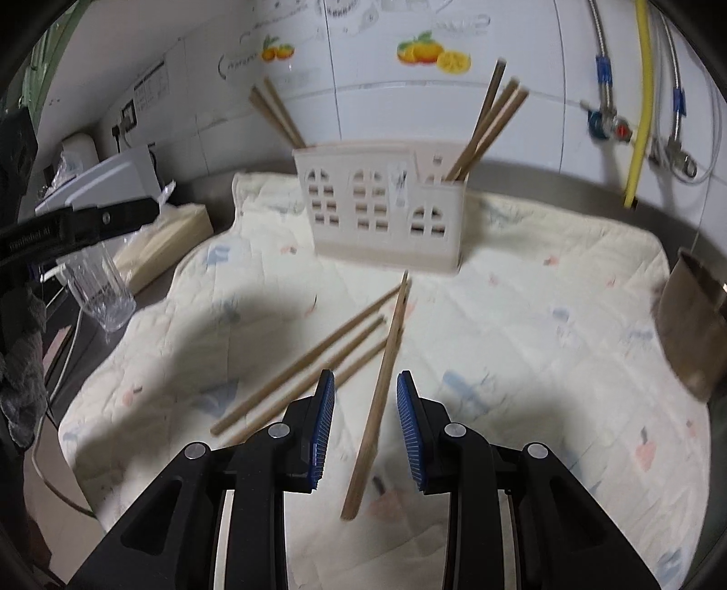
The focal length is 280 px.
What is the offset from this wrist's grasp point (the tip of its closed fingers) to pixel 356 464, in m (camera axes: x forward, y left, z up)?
(0.030, 0.005, -0.064)

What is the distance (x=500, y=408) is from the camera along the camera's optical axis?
0.582ft

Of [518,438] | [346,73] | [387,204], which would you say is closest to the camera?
[518,438]

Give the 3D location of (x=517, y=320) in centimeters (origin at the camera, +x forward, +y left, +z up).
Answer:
(24.2, -15.0, -1.2)

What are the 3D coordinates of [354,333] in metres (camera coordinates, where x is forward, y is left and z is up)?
(0.253, 0.007, -0.022)

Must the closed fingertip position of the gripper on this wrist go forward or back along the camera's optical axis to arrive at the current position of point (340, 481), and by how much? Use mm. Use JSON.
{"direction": "forward", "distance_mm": 23}

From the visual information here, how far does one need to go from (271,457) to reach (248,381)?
17.3 cm

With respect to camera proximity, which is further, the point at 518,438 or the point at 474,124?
the point at 474,124

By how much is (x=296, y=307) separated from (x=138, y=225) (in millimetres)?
184

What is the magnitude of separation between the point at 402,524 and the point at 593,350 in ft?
0.744

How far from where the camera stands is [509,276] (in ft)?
0.968

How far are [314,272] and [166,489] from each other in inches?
11.94

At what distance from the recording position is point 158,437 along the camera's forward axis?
175 millimetres

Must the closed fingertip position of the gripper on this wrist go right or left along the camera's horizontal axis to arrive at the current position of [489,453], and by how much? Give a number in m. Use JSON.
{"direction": "right", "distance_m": 0.035}

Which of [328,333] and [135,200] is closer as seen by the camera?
[135,200]

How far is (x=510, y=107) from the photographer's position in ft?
0.457

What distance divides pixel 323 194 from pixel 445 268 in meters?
0.163

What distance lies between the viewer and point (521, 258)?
0.319 m

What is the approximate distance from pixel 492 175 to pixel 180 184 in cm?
65.6

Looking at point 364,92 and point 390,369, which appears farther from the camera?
point 364,92

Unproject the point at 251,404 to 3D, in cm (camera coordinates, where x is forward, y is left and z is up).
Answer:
(20.3, 8.9, -7.7)

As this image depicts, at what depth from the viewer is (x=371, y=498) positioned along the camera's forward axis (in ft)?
0.466

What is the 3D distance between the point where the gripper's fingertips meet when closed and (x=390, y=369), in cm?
8.8

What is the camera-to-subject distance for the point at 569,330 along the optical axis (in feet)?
0.725

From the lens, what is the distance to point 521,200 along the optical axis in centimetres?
31.7

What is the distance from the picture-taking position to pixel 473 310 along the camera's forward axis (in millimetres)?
260

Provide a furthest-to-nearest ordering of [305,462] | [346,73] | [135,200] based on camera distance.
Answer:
[346,73]
[135,200]
[305,462]
